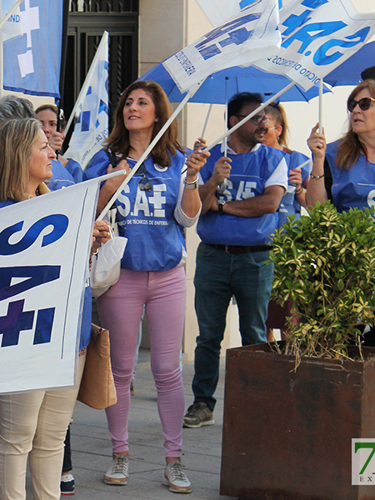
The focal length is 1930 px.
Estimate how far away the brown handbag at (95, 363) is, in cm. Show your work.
Edges: (108, 330), (93, 408)
Physical size ≈ 35.6 cm
Size in the image = √((108 - 93)² + (408 - 330)²) = 79 px
Depth = focal length · physical size / size in the image = 1930 · 35.6 / 79 = 869.7 cm
